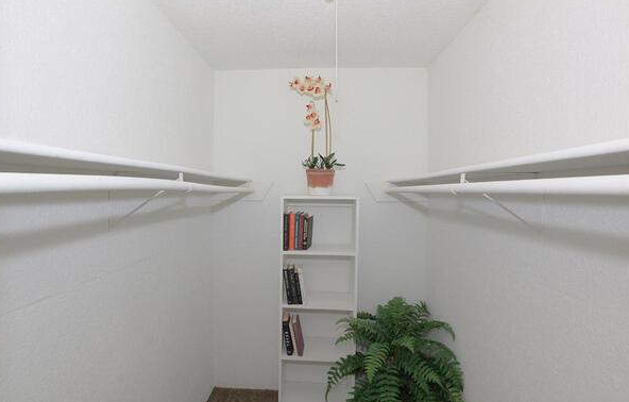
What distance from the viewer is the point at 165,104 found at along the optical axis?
1.81 m

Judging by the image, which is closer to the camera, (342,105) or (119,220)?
(119,220)

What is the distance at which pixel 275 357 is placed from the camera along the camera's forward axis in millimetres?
2650

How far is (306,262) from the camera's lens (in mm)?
2609

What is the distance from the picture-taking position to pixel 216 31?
6.52ft

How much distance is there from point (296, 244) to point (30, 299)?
5.15ft

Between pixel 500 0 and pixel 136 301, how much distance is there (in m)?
2.05

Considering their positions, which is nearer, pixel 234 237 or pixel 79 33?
pixel 79 33

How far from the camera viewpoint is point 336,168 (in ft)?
8.58

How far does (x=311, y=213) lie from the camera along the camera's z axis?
8.62 feet

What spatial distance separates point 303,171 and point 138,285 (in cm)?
145

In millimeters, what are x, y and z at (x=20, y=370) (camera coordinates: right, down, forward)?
(-777, 448, 907)

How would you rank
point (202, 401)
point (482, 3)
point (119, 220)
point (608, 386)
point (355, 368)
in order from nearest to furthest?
1. point (608, 386)
2. point (119, 220)
3. point (482, 3)
4. point (355, 368)
5. point (202, 401)

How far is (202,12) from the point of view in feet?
5.78

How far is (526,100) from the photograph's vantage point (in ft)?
4.43

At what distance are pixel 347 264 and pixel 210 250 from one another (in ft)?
3.37

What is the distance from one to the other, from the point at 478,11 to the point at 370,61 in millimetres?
829

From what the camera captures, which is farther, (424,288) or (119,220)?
(424,288)

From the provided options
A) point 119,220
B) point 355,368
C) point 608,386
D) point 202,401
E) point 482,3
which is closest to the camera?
point 608,386

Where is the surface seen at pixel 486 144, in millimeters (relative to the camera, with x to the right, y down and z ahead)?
(806, -268, 1686)

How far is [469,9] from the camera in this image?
5.73ft

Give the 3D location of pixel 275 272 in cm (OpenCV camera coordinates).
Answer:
(-30, 54, 266)

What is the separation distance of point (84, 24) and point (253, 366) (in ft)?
7.88
